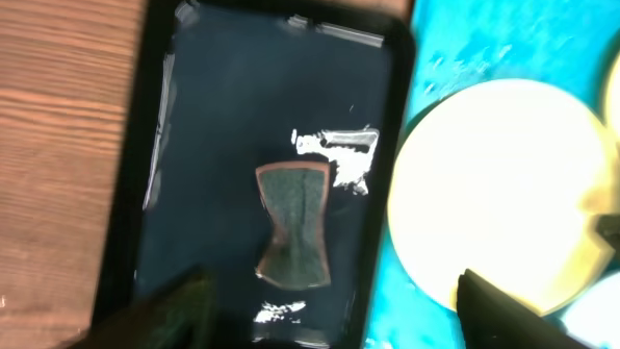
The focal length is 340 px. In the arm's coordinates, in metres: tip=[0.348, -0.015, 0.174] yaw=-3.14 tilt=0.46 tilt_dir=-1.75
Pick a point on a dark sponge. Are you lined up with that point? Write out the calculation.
Dark sponge: at (294, 224)
Spot straight below the gripper: (313, 205)
Gap right in the picture ≈ -0.014 m
Gap up in the picture ≈ -0.014 m
Picture right, in the arm's axes = (cos(yaw), sin(yaw)) = (cos(-3.14), sin(-3.14)) = (-1.000, -0.002)
Picture up, in the arm's axes = (-sin(yaw), cos(yaw)) = (0.002, -1.000)
Move = gap right × picture right + gap up × picture up = -0.014 × (-1.000, -0.002) + (-0.014) × (0.002, -1.000) = (0.014, 0.014) m
New position = tip + move = (0.348, -0.015) + (0.014, 0.014) = (0.362, -0.001) m
Distance to move = √(0.014² + 0.014²) = 0.01980 m
Lined up (within 0.02 m)? 0.01980 < 0.02, so yes
